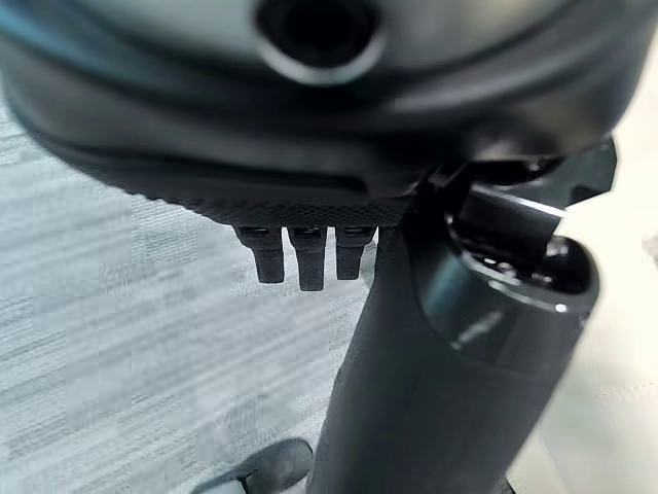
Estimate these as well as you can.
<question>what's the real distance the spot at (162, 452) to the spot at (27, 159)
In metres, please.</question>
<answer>around 0.563 metres</answer>
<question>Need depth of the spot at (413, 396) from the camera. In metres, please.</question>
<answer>around 0.069 metres</answer>
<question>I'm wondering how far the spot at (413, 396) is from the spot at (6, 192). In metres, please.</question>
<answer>around 0.774 metres</answer>
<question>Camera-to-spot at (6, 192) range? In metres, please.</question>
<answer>around 0.532 metres</answer>
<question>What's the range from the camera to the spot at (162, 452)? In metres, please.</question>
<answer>around 0.500 metres</answer>
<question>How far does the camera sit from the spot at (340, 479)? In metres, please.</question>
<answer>around 0.093 metres</answer>
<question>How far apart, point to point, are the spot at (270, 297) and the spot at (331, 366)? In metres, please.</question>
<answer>around 0.172 metres</answer>
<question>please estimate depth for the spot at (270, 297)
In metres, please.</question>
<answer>around 0.583 metres</answer>
